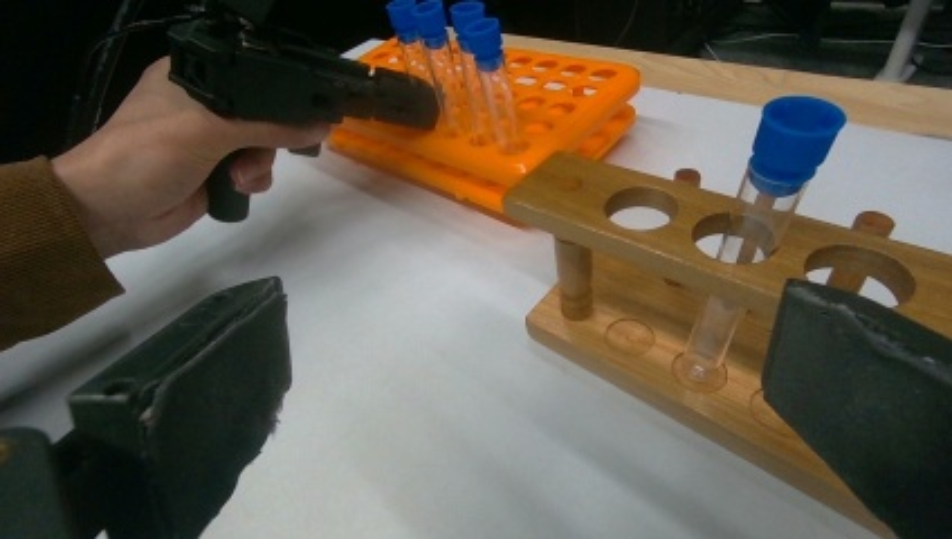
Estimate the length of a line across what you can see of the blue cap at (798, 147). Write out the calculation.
Physical size: about 1.5 cm
Edge pixels: (758, 125), (821, 160)
Size in the image = sqrt((821 - 758)^2 + (160 - 125)^2) = 72 px
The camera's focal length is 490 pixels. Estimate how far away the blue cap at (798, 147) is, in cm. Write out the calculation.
Distance from the camera = focal length * physical size / size in the image = 490 * 1.5 / 72 = 10.2 cm
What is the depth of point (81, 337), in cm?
31.0
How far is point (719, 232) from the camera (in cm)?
15.4
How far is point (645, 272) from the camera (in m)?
0.23
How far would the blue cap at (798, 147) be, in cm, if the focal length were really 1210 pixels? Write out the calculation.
Distance from the camera = focal length * physical size / size in the image = 1210 * 1.5 / 72 = 25.2 cm
